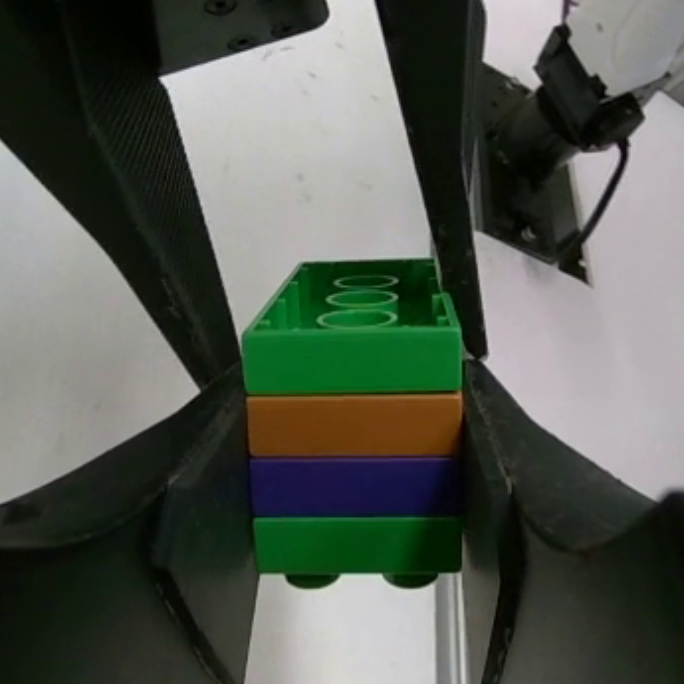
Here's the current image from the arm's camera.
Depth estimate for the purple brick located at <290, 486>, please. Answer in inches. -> about 4.6 in
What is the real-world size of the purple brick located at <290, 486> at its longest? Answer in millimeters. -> about 31 mm
